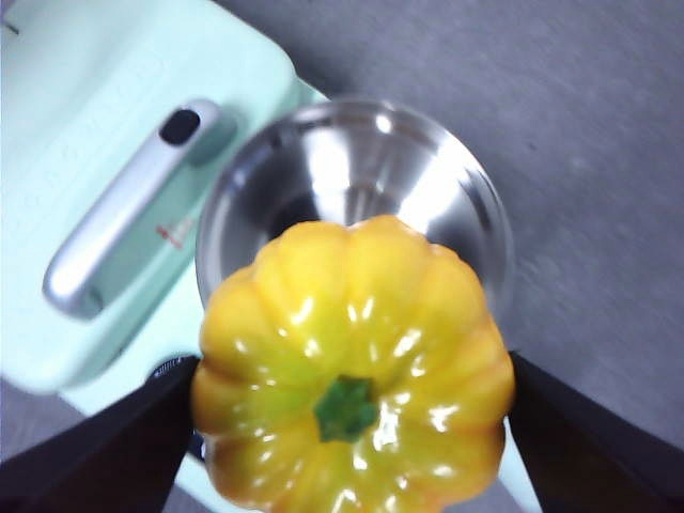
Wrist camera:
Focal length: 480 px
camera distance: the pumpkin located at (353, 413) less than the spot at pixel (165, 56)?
yes

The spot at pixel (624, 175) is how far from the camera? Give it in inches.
Its depth is about 15.8 inches.

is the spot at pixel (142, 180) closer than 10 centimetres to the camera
no

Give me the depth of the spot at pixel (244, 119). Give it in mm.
301 millimetres.

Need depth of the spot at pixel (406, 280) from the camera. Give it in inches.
Roughly 3.8 inches.

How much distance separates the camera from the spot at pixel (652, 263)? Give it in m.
I'd estimate 0.392 metres.

